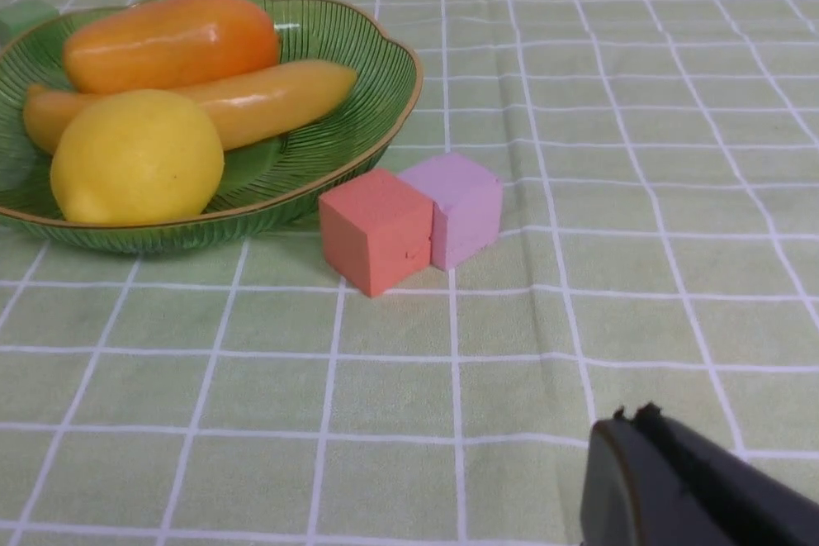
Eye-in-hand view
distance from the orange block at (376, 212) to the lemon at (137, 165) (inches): 3.8
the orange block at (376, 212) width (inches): 2.1
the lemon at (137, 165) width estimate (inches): 2.8
